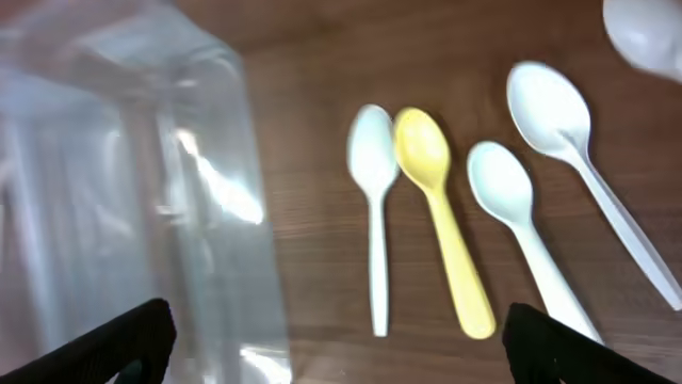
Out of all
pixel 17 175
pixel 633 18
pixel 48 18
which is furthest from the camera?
pixel 17 175

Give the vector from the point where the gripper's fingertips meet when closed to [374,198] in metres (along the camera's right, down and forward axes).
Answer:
(0.027, -0.029, 0.160)

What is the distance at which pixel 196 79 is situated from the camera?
0.302 metres

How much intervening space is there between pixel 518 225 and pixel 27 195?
49.2 centimetres

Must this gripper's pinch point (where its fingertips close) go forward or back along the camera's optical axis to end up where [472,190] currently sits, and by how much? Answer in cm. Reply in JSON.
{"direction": "forward", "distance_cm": 13.7}

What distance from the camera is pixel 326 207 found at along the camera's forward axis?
0.884 feet

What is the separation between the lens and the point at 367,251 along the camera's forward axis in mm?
261

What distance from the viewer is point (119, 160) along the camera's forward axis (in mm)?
335

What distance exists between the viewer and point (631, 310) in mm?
208

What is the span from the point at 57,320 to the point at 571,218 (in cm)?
49.9

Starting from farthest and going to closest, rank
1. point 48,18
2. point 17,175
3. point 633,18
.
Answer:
point 17,175 → point 48,18 → point 633,18

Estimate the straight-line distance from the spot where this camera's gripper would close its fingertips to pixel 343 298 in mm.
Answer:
180

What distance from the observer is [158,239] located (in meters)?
0.324

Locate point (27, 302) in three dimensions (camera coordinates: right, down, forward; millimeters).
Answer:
(-354, 127, 391)

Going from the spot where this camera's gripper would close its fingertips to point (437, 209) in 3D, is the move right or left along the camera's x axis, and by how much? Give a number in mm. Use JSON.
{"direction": "right", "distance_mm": 68}

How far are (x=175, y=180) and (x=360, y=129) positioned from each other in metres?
0.178

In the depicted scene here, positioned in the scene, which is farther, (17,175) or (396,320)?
(17,175)

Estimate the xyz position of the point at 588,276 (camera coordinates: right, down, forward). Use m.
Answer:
(0.157, 0.054, 0.215)

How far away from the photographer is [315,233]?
27.3 centimetres

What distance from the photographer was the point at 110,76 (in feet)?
1.101

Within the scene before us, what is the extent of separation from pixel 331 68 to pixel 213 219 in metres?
0.162

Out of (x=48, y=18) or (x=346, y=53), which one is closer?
(x=346, y=53)

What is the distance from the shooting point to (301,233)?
10.91 inches

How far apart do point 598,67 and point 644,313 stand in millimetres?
151

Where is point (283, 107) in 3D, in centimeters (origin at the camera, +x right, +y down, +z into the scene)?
(-4.3, -6.7, 27.8)

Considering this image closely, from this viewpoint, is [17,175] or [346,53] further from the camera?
[17,175]

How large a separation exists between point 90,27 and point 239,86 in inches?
7.51
